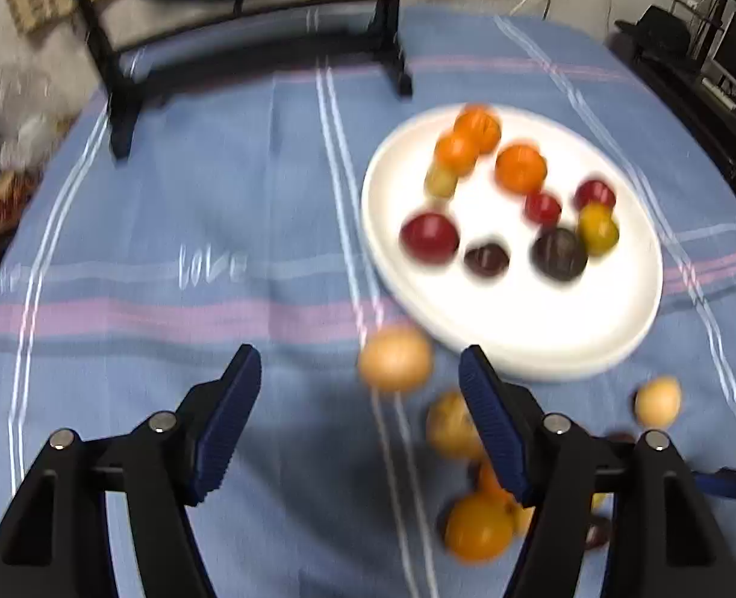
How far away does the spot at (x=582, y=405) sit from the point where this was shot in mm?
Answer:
219 millimetres
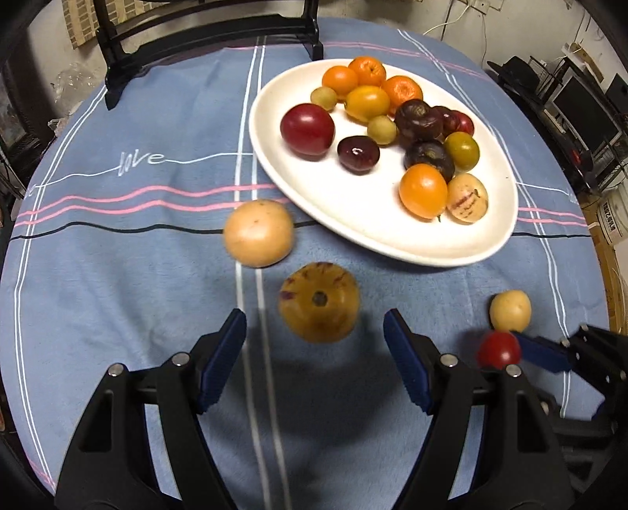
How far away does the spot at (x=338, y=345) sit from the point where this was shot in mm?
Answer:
139 millimetres
